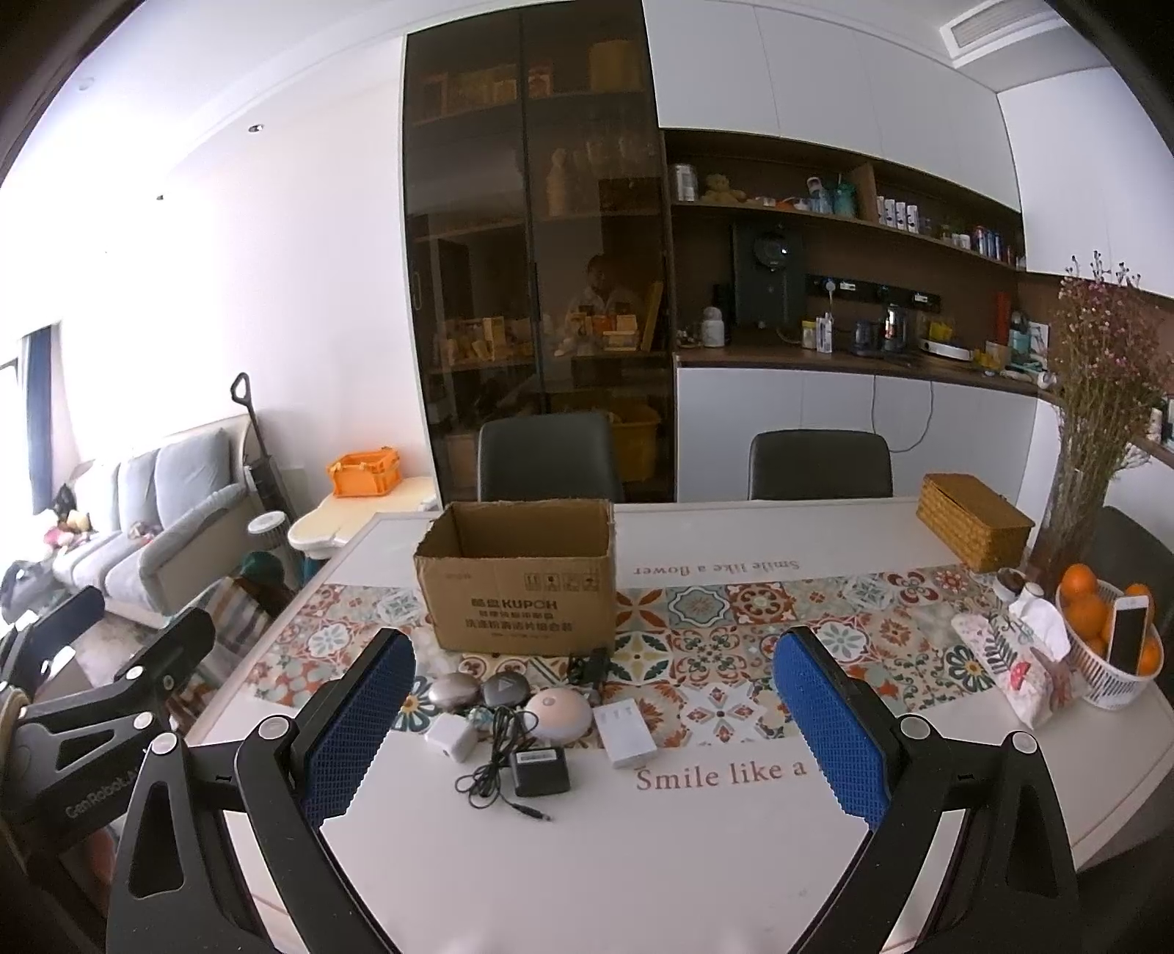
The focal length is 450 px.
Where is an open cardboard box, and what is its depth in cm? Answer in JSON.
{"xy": [519, 588], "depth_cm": 49.4}
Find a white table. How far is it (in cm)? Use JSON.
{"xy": [661, 867], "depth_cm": 29.3}
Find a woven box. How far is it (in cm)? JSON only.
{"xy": [973, 523], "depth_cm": 60.2}
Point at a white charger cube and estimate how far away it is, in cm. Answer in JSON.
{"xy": [450, 736], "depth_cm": 40.5}
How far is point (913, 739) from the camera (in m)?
0.061
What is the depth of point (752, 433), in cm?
130.7
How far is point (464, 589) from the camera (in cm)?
50.3
